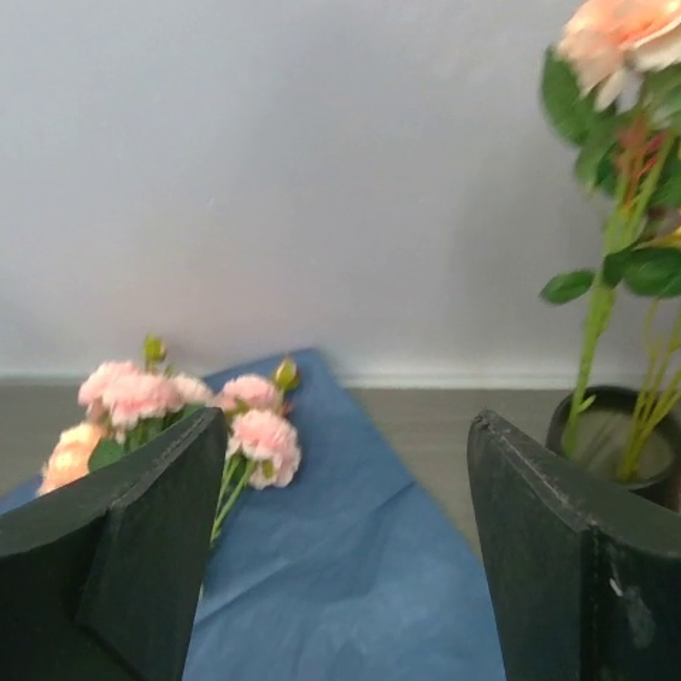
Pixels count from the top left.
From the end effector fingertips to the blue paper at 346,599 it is 0.41 m.
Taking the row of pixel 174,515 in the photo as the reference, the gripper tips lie above it.
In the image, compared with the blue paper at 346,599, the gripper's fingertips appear higher.
